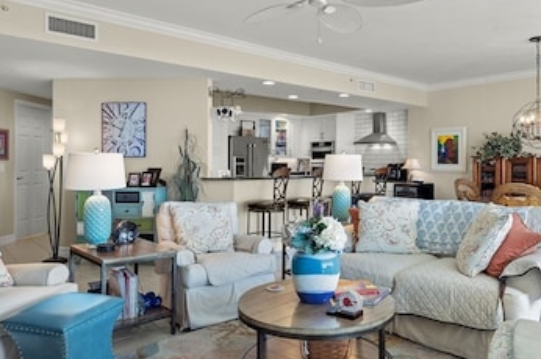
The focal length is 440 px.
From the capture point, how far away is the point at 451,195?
7593 millimetres

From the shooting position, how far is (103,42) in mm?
4306

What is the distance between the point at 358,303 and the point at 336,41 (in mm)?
3684

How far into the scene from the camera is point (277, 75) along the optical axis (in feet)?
18.8

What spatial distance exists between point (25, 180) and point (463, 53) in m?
7.12

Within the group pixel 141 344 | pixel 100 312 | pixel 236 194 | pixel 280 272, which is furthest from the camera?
pixel 236 194

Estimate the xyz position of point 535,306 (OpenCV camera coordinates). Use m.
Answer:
(1.64, 0.78, 2.61)

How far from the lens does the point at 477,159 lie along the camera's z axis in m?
6.81

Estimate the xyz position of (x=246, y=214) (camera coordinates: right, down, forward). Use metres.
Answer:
(-0.30, 0.47, 6.07)

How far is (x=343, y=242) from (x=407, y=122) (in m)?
6.65

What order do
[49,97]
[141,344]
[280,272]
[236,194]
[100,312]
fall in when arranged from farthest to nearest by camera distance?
[49,97] > [236,194] > [280,272] > [141,344] > [100,312]

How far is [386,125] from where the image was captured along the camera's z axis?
9.04 meters

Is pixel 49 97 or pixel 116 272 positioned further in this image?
pixel 49 97

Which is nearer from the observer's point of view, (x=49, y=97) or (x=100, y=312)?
(x=100, y=312)

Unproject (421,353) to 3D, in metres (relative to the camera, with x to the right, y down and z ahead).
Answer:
(1.02, 1.16, 2.91)

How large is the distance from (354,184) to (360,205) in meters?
4.33

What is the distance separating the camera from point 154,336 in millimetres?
3382

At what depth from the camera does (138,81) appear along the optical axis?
592cm

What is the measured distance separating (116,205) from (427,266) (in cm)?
404

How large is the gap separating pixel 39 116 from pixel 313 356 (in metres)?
7.24

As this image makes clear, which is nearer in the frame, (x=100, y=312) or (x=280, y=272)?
(x=100, y=312)

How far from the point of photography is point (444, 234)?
3.53 meters

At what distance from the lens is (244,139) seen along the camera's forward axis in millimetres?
8936
